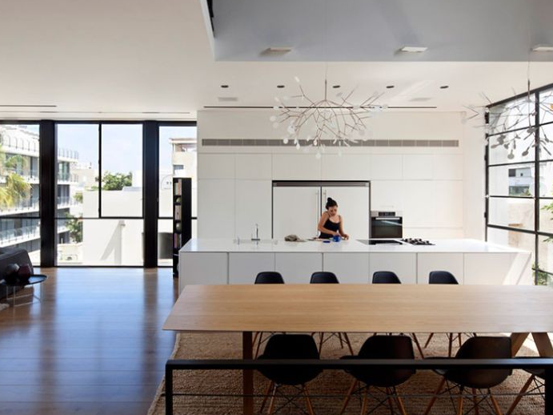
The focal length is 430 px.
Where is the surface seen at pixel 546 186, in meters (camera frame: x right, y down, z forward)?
(3.76, -0.29, 6.35)

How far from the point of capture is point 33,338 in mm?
4577

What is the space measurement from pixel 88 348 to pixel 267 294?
2.10m

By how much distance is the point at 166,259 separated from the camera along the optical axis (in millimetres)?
9097

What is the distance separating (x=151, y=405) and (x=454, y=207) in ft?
22.0

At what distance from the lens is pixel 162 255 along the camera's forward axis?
9094 mm

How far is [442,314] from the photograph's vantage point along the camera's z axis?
3135 mm

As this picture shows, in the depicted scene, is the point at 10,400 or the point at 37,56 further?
the point at 37,56

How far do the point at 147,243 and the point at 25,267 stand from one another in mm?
3047

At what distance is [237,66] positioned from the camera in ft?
16.9

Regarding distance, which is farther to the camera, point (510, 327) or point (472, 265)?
point (472, 265)

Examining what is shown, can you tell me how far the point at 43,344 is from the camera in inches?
174

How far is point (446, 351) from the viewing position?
4588 millimetres

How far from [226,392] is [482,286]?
2.58 metres

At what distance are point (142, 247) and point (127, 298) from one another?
2704mm

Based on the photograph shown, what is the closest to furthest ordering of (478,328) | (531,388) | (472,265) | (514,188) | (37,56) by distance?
(478,328), (531,388), (37,56), (472,265), (514,188)

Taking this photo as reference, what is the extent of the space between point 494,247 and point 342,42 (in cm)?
338

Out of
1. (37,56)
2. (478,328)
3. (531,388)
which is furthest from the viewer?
(37,56)

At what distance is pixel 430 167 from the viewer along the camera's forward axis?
8.14 m

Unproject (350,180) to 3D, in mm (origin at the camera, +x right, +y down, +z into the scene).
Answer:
(1336, -487, 8058)

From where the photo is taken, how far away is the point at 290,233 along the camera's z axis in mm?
7899

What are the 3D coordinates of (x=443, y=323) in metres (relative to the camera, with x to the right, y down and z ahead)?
(1.09, 0.76, 2.91)

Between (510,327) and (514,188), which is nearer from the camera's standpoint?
(510,327)
